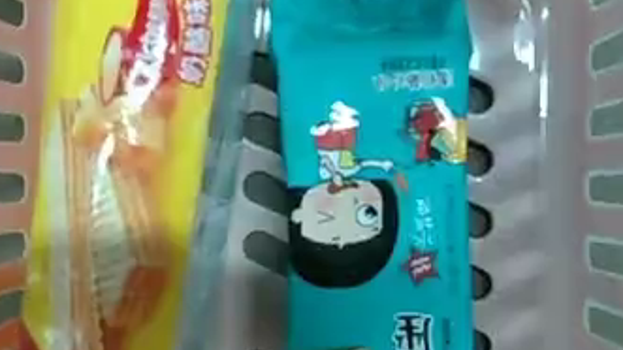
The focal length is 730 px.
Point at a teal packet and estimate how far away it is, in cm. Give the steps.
Location: (373, 59)
Edges: (288, 213), (466, 208)
Size in the image = √((466 − 288)² + (213 − 208)²) = 178 px
True size ≈ 4.4 cm
Distance from the camera = focal length × true size / size in the image = 730 × 4.4 / 178 = 18.0 cm
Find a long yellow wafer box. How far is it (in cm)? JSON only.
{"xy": [151, 21], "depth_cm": 12.8}
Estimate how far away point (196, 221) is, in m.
0.135
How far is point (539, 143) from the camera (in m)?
0.209
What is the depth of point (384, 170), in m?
0.181
